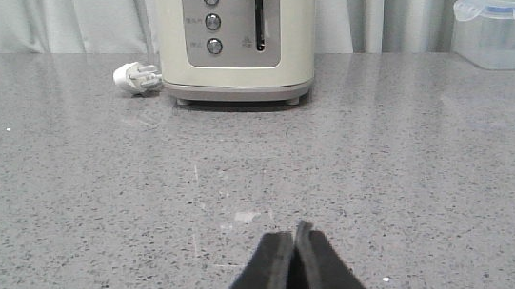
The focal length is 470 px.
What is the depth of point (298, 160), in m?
0.355
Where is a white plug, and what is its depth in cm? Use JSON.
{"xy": [138, 76], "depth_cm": 47.9}
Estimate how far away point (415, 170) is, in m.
0.338
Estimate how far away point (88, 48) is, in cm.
67.7
